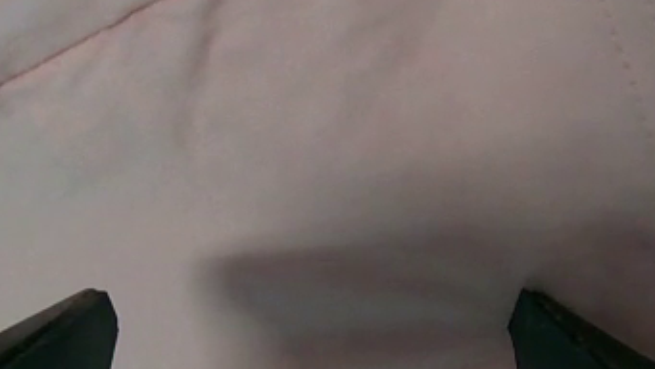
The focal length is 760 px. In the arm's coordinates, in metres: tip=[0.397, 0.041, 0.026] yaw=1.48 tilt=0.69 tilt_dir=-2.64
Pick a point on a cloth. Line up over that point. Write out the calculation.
Cloth: pixel (314, 54)
Where the gripper would land: (343, 287)
Offset right in the picture ≈ -0.007 m
Offset up in the picture ≈ 0.049 m
Picture right, in the arm's axes = (cos(yaw), sin(yaw)) = (cos(1.48), sin(1.48)) = (0.091, 0.996)
Picture up, in the arm's axes = (-sin(yaw), cos(yaw)) = (-0.996, 0.091)
Move = offset right * picture right + offset up * picture up = -0.007 * (0.091, 0.996) + 0.049 * (-0.996, 0.091) = (-0.049, -0.003) m
Goal = tip + move = (0.397, 0.041) + (-0.049, -0.003) = (0.348, 0.038) m
Length of the move = sqrt((-0.049)^2 + (-0.003)^2) = 0.049 m
Lined up to begin with (within 0.02 m)? 0.049 >= 0.02, so no
